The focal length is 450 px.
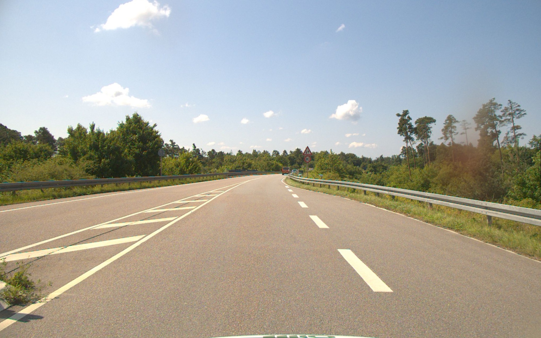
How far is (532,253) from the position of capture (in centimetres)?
842

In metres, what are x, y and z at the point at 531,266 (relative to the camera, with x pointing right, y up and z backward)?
(4.16, -1.56, -7.38)

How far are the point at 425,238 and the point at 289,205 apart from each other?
8.76 metres

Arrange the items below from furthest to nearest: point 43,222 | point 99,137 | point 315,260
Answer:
1. point 99,137
2. point 43,222
3. point 315,260

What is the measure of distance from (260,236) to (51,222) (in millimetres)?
5830

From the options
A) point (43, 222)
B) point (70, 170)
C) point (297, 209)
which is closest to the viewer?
point (43, 222)

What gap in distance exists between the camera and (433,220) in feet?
43.9

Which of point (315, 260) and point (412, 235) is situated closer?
point (315, 260)

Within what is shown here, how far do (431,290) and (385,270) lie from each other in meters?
1.11

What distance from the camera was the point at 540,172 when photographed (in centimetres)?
3712

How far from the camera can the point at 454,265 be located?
294 inches

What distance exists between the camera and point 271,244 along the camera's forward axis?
9.04 metres

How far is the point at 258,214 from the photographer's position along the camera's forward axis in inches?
580

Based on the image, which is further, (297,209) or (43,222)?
(297,209)

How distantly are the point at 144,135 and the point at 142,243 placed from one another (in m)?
35.4

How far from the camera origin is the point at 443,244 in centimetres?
937

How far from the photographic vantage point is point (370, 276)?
6472 mm

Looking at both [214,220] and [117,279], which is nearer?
[117,279]

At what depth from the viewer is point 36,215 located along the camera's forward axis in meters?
13.4

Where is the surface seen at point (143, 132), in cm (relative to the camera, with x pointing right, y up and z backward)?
(-1243, 307, -4304)

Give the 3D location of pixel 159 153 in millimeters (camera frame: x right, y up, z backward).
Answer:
(-11093, 1198, -43617)

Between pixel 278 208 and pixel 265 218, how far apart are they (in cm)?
353

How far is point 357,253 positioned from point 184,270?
10.8 ft
